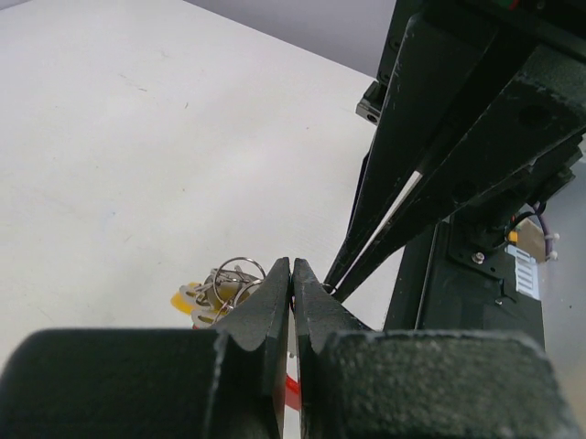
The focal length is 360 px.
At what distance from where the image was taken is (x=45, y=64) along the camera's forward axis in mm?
498

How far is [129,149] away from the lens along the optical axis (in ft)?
1.42

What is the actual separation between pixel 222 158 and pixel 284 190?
89mm

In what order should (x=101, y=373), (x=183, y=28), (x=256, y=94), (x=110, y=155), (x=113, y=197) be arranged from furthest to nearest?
(x=183, y=28) → (x=256, y=94) → (x=110, y=155) → (x=113, y=197) → (x=101, y=373)

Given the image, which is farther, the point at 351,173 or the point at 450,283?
the point at 351,173

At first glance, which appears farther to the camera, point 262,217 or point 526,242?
point 526,242

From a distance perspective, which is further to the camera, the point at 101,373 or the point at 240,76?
the point at 240,76

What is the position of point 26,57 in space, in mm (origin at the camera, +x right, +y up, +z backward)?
(-378, 236, -499)

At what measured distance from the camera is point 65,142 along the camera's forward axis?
1.370ft

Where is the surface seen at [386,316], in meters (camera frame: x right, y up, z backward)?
(0.094, -0.094, -0.367)

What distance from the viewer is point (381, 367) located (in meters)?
0.03

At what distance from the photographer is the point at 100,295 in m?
0.32

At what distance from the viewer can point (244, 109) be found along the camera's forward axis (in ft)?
1.73

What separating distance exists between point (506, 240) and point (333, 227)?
0.710 ft

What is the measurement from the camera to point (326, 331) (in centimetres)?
7.8

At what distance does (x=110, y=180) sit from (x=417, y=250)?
0.36 metres

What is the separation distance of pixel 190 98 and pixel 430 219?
0.47 metres

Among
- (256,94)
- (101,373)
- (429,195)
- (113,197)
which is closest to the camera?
(101,373)

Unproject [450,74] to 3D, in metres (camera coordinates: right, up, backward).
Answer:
(0.044, 0.043, -0.102)

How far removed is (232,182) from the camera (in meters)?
0.43

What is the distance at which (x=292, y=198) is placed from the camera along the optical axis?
0.44 m

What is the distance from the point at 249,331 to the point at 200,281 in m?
0.28

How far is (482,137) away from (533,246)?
17.74 inches
